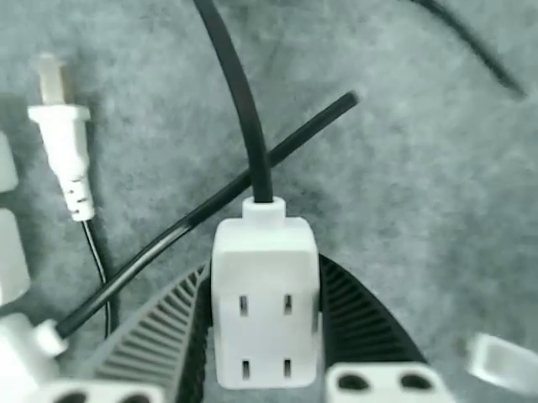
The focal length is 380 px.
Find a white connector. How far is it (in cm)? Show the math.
Pixel: (264, 264)
Edges: (211, 294), (319, 291)
Apparent span = √((319 - 211)² + (294 - 291)²) = 108 px
Real span ≈ 2.7 cm
Distance from the camera = focal length × real span / apparent span = 380 × 2.7 / 108 = 9.5 cm
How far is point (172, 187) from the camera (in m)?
0.122
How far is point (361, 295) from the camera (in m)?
0.096
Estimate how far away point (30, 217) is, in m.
0.115
